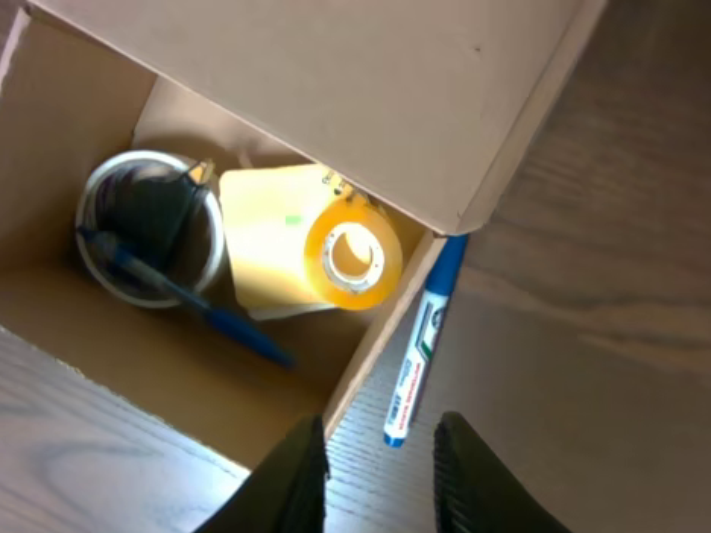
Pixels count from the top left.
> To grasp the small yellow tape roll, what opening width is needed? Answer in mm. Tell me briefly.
About 53 mm.
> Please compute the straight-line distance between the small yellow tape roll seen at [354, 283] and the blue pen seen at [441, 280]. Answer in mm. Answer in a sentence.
I'd say 51 mm.
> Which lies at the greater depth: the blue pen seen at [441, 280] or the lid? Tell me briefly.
The blue pen, I'd say.
